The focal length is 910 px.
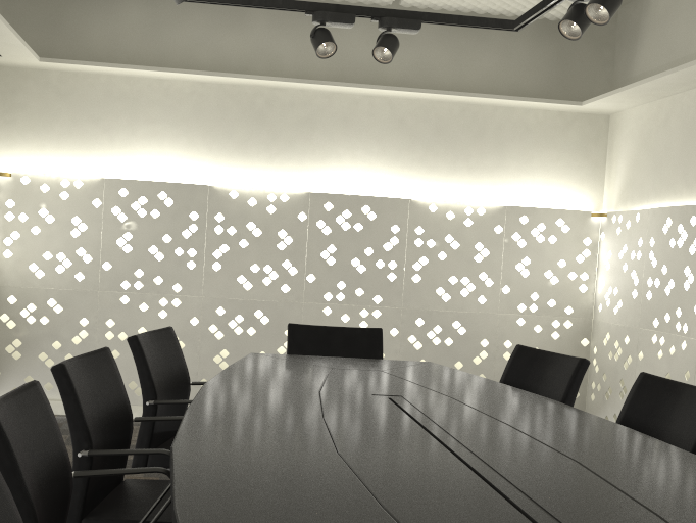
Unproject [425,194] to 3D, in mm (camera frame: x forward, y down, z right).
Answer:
(5587, -407, 468)

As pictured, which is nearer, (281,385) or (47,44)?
(281,385)

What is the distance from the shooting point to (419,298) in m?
5.44

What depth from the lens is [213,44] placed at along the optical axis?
211 inches

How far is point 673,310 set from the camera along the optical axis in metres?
4.72

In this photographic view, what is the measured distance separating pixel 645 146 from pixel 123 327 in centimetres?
316

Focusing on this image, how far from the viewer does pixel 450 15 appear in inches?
153

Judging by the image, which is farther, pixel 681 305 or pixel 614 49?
pixel 614 49

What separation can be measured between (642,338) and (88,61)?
11.2 feet

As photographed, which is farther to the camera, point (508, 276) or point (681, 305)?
point (508, 276)

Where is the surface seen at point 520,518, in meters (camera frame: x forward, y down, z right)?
(1.51, 0.43, 0.29)

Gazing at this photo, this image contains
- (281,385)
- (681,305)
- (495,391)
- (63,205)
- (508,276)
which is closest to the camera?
(281,385)

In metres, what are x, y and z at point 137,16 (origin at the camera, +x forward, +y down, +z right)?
(5.30, -1.43, -1.24)

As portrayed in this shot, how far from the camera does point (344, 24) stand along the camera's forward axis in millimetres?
3812

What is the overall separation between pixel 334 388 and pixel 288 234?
264 cm

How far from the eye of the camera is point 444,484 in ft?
5.55

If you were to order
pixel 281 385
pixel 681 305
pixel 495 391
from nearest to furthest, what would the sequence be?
pixel 281 385, pixel 495 391, pixel 681 305

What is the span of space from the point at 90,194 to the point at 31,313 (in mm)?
759

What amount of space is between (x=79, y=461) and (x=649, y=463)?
4.41 ft

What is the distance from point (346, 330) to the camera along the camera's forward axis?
3909 mm

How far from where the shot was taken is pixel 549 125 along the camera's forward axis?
18.7 feet

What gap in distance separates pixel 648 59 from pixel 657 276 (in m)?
1.30

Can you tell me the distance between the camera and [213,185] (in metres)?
5.39
